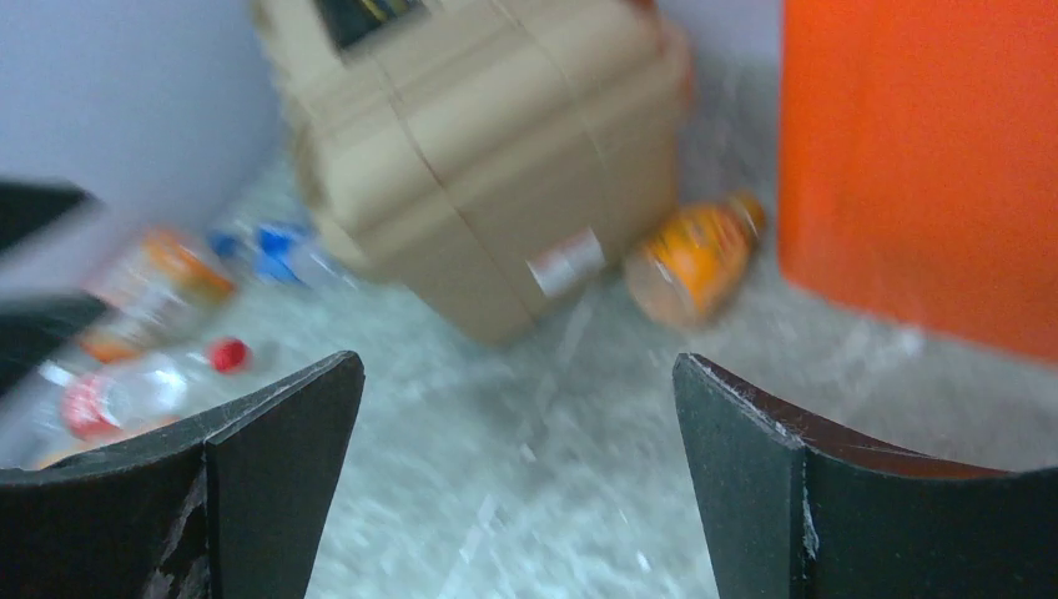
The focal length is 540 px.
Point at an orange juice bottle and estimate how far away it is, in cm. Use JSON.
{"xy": [685, 268], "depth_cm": 37.0}
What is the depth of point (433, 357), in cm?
48.5
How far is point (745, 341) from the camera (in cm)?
40.8
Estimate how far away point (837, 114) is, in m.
0.257
